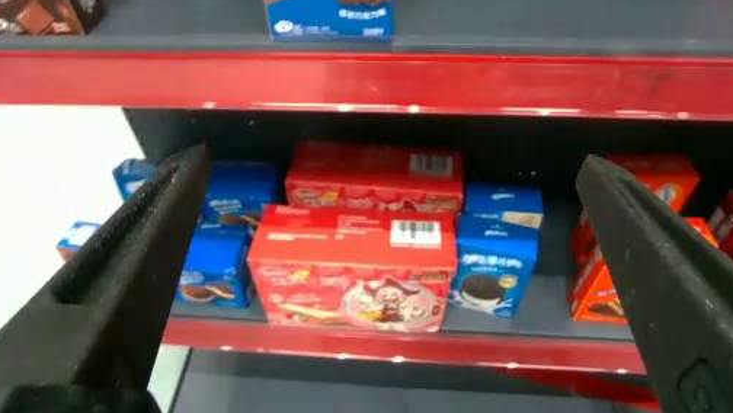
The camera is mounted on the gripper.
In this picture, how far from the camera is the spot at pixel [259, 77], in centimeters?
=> approx. 36.1 centimeters
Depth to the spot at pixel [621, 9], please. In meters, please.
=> approx. 0.361 meters
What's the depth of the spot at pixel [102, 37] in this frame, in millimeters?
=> approx. 365 millimeters
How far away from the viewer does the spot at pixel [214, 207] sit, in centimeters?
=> approx. 71.8 centimeters
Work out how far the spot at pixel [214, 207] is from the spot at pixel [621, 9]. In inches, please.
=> approx. 22.7 inches
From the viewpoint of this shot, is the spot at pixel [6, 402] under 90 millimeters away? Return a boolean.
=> true
